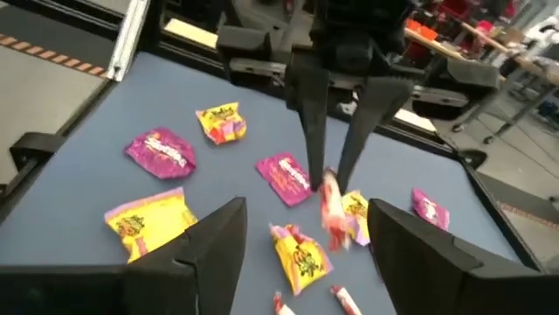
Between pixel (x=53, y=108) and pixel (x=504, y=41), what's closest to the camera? pixel (x=53, y=108)
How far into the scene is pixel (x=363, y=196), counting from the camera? 0.449 meters
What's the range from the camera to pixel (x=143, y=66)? 0.454 meters
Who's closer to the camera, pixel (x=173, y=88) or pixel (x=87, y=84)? pixel (x=173, y=88)
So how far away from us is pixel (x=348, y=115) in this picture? 0.594 meters
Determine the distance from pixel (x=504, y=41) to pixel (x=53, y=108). 4.157 meters
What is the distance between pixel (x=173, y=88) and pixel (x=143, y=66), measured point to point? 0.065 meters
